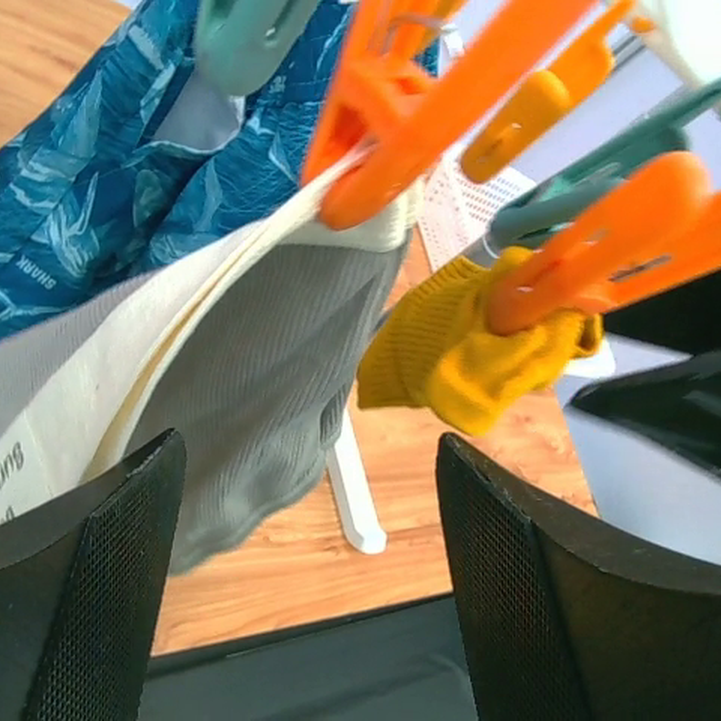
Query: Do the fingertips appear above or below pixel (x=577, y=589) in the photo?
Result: above
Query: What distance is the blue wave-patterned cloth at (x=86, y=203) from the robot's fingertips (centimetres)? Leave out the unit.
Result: 25.7
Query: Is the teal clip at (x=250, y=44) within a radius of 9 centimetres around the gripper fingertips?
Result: nope
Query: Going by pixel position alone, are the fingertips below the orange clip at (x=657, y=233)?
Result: yep
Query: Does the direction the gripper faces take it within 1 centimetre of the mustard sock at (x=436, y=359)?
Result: nope
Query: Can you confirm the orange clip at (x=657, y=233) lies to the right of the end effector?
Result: yep
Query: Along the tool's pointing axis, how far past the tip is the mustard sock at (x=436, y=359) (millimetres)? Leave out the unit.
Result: 20
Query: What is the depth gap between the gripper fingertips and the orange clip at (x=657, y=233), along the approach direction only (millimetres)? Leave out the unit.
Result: 10
